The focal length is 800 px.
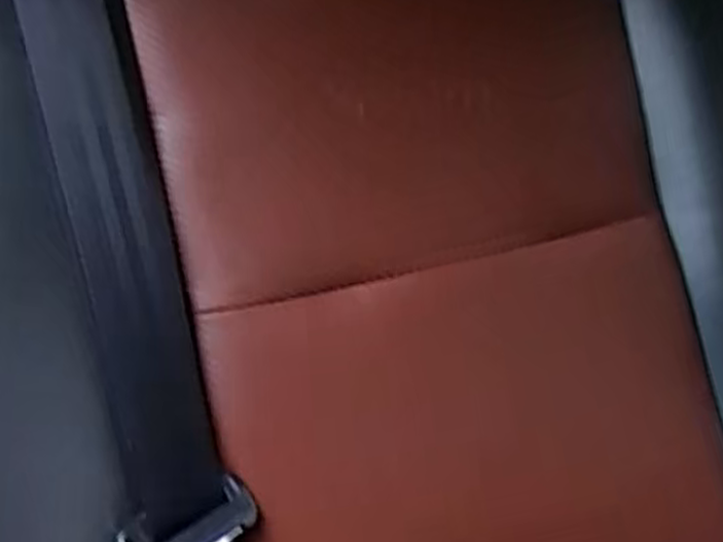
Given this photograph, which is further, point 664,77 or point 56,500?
point 664,77

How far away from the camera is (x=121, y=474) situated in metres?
0.404

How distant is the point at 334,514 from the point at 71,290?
19.6 centimetres

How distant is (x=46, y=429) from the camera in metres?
0.391

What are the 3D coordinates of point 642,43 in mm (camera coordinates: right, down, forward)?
(187, -152, 523)

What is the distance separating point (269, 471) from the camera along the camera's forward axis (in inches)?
17.70

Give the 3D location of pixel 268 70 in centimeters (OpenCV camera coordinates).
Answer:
(-5.7, -12.4, 48.8)

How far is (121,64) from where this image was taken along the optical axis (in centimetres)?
45.1

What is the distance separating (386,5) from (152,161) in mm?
174

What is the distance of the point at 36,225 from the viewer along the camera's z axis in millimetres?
404

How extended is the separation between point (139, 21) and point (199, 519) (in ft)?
0.903

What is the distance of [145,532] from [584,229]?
1.068ft

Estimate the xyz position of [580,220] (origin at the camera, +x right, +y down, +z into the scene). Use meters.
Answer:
(0.149, -0.035, 0.539)

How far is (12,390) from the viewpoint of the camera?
387 mm

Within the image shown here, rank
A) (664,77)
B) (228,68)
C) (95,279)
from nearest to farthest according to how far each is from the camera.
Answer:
(95,279) < (228,68) < (664,77)

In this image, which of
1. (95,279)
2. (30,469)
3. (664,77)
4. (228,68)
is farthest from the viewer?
(664,77)

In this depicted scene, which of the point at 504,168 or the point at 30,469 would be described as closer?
the point at 30,469

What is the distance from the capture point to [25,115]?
0.403 metres

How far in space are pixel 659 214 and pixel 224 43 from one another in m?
0.314

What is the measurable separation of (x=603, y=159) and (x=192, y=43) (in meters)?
0.289

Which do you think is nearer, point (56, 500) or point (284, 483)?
point (56, 500)

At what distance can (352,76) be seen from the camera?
1.615ft

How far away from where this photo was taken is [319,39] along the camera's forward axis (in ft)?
1.558
